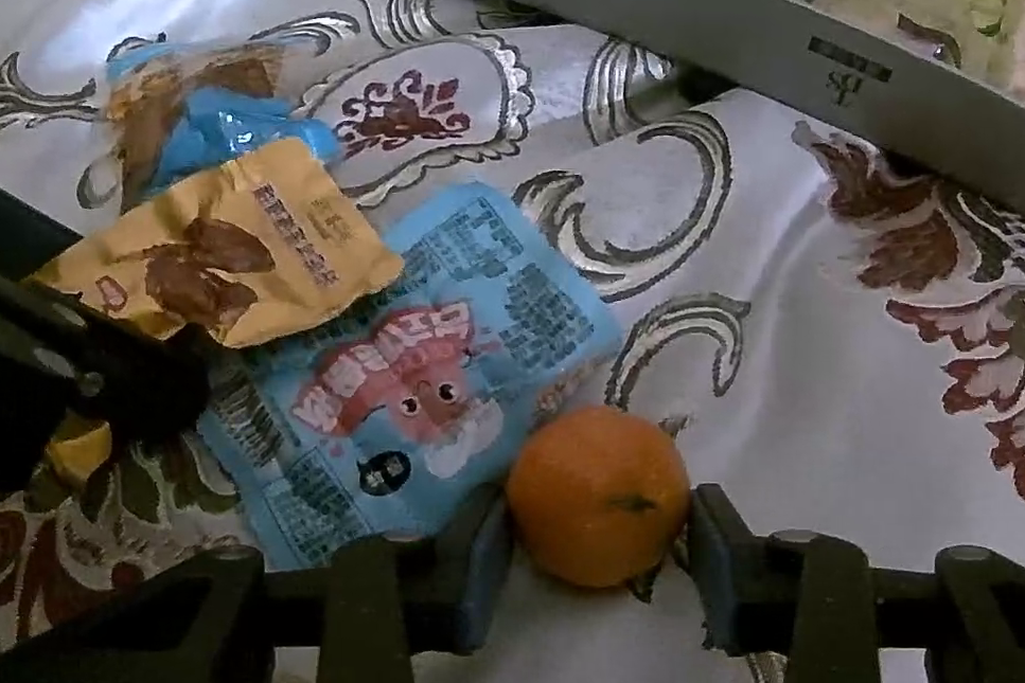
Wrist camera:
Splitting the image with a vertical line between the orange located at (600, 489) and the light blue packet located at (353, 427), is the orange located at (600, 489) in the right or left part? right
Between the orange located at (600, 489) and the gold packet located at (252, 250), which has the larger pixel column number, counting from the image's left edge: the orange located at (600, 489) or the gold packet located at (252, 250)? the orange
